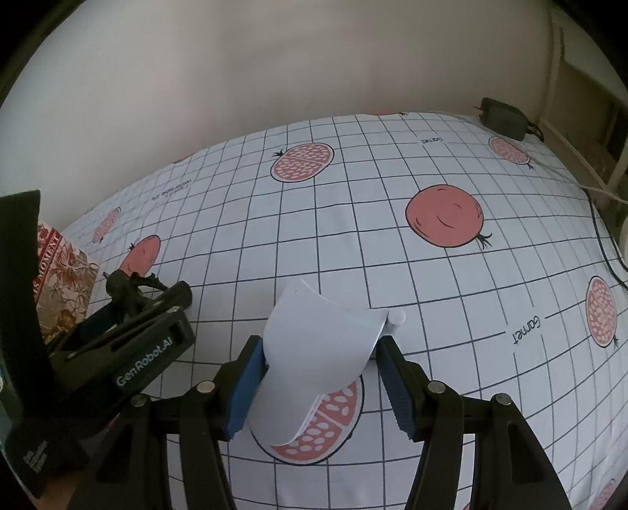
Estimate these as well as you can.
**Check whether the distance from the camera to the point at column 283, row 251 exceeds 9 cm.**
Yes.

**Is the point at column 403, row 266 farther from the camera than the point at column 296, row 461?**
Yes.

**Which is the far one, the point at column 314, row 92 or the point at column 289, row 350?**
The point at column 314, row 92.

